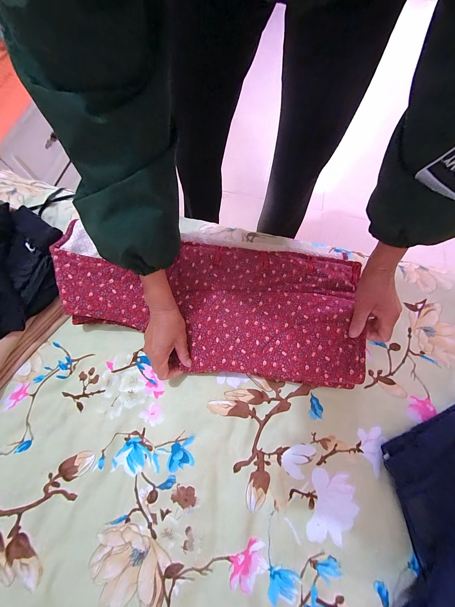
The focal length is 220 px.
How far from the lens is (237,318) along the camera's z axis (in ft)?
1.28

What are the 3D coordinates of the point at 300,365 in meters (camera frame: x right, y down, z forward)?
(0.119, 0.101, 0.362)

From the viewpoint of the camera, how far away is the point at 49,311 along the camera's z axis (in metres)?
0.41

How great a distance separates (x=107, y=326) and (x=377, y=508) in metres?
0.54

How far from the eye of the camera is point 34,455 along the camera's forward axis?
366 millimetres

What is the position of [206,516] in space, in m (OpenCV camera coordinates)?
(-0.032, 0.328, 0.340)

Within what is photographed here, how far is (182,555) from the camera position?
1.074 feet

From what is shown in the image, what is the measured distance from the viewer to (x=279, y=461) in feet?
1.19

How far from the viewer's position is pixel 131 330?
42.7cm

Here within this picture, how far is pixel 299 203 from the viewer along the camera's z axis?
566 mm

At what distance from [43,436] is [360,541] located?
0.53 metres

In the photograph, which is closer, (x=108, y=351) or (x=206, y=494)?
(x=206, y=494)

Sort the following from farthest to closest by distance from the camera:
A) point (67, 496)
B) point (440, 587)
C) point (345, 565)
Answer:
1. point (67, 496)
2. point (345, 565)
3. point (440, 587)

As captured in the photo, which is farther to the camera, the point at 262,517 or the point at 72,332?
the point at 72,332

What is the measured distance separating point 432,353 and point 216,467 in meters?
0.43

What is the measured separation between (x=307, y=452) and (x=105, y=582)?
349 mm

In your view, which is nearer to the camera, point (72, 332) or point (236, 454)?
point (236, 454)

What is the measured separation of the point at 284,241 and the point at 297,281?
14.9 centimetres

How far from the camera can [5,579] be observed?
1.036 feet

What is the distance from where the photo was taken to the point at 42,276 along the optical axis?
0.39m

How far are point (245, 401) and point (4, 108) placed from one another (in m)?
0.99

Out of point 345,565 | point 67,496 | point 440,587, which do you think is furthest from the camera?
point 67,496

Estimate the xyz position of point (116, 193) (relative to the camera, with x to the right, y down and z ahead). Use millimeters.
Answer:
(-122, -122, 243)
